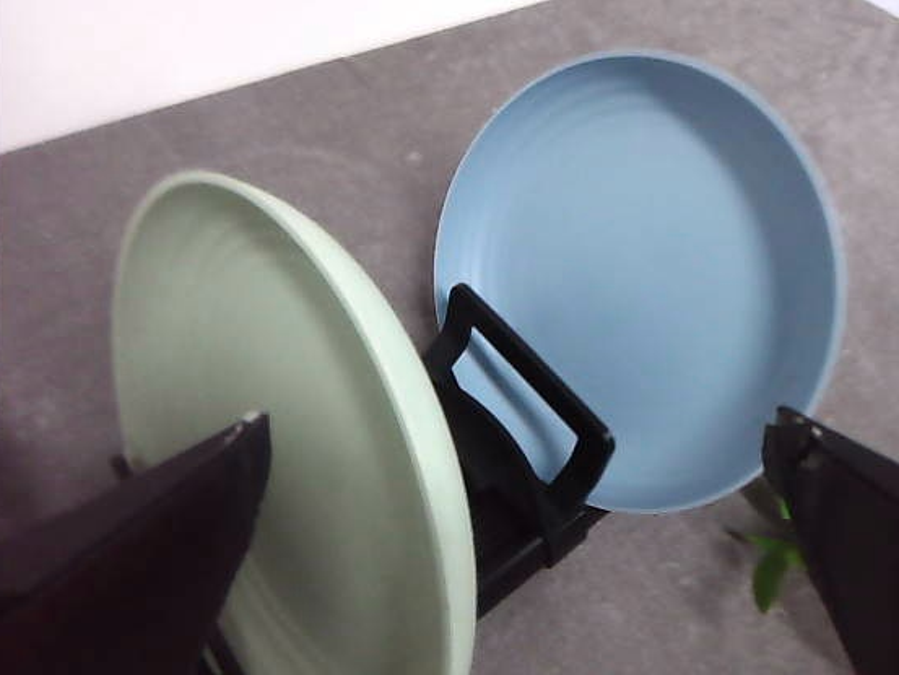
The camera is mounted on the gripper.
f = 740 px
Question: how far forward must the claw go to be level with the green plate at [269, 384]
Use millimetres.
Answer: 103 millimetres

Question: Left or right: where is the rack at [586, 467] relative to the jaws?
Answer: Right

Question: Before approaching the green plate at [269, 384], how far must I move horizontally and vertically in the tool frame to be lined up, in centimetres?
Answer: 8.4 centimetres left, 4.5 centimetres down

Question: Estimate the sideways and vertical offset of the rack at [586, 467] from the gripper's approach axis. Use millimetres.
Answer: 27 millimetres right, 114 millimetres down

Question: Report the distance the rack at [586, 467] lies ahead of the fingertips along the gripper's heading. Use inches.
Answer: 6.1 inches

